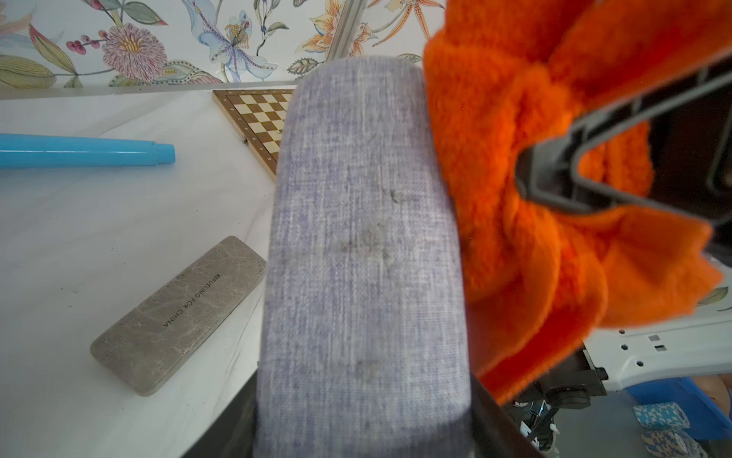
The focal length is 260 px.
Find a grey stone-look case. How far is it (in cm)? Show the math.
Position in the image: (177, 317)
Endpoints: (159, 289), (208, 337)
Size in pixels = √((208 − 159)² + (337 − 289)²) = 69 px
Actual size ≈ 6.9 cm
Distance = focal length × actual size ÷ size in pixels = 260 × 6.9 ÷ 69 = 26.0 cm
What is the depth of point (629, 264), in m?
0.071
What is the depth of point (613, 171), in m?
0.069
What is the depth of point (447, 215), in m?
0.074
